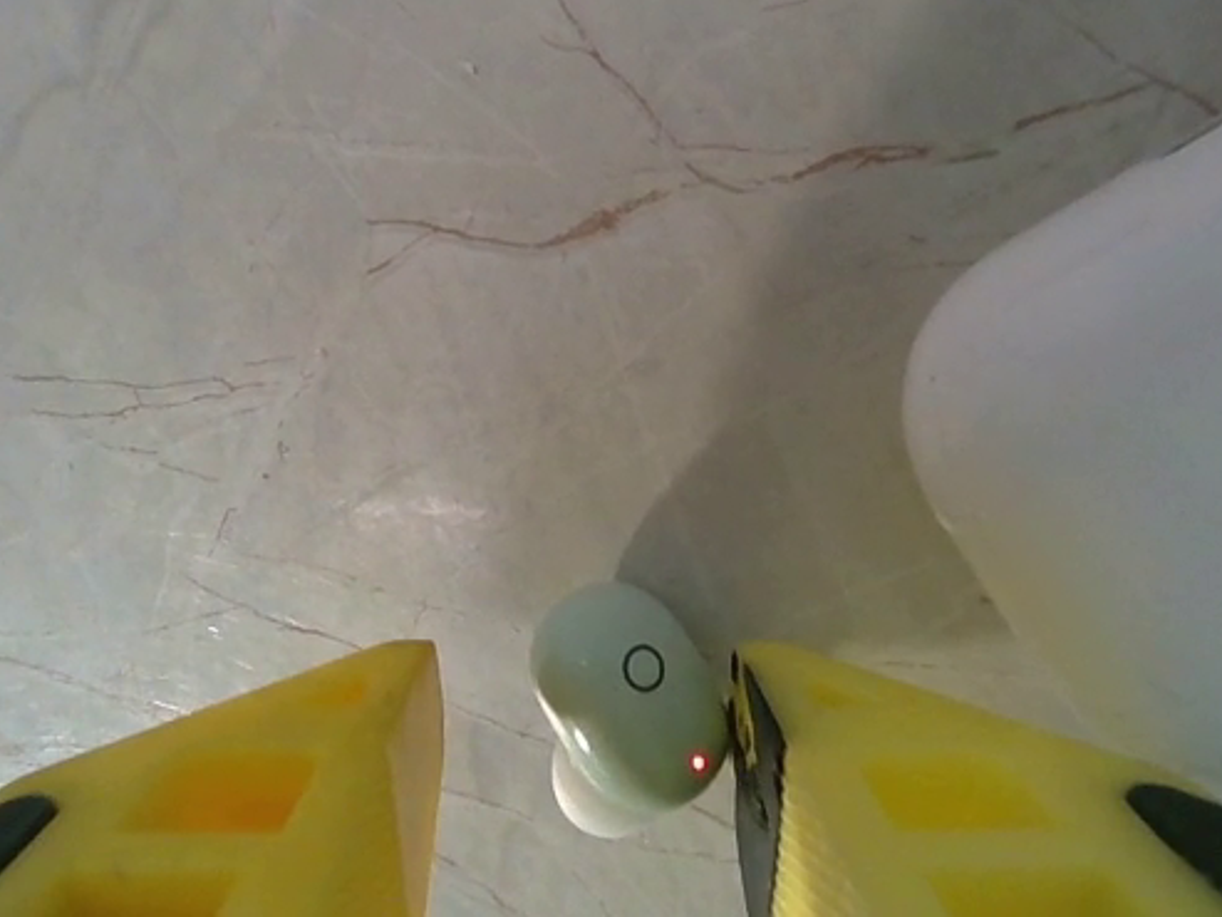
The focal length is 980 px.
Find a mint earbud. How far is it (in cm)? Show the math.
Pixel: (628, 690)
Edge pixels: (604, 584), (655, 816)
Size in pixels = √((655 - 604)² + (816 - 584)²) = 238 px
True size ≈ 2.2 cm
Distance from the camera = focal length × true size / size in pixels = 980 × 2.2 / 238 = 9.1 cm
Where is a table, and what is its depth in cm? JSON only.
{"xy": [286, 224], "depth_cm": 10.0}
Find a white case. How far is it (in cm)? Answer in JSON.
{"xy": [1176, 474], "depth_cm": 6.2}
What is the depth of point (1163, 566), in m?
0.064
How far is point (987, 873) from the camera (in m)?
0.057
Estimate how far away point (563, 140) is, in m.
0.089
